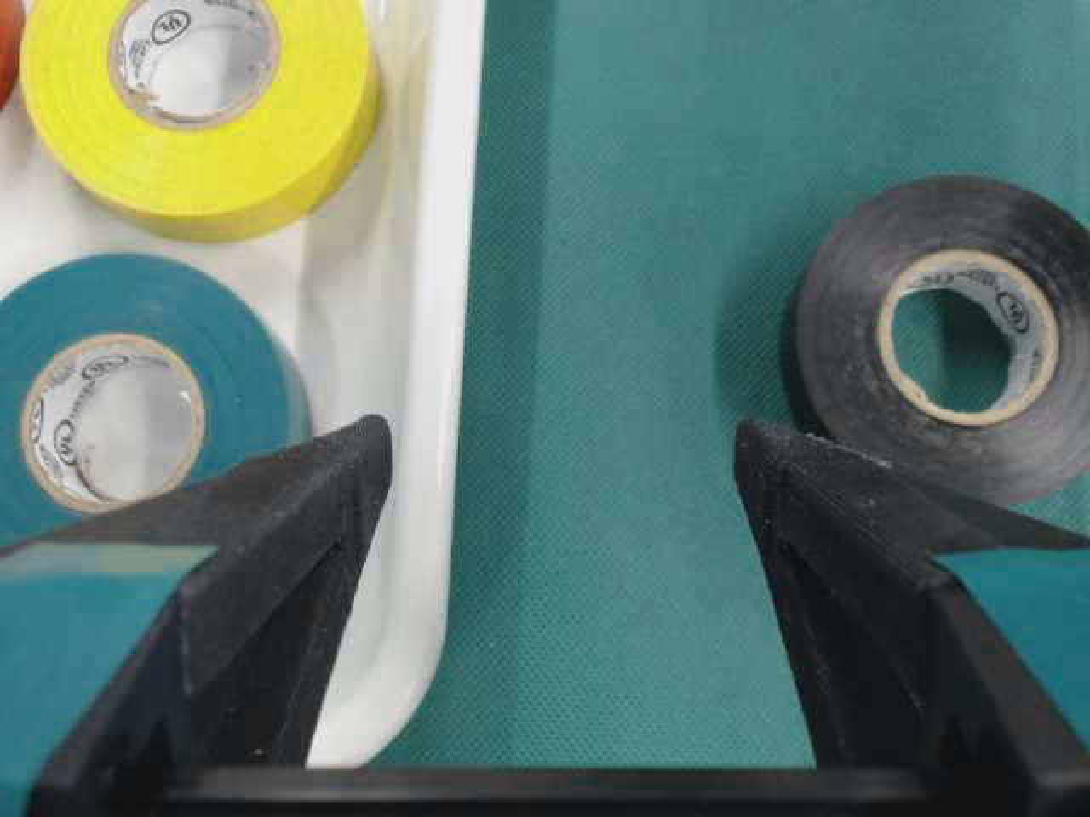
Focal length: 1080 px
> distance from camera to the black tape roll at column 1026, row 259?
The depth is 22.2 centimetres.
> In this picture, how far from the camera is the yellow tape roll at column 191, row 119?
Looks like 22.8 centimetres.
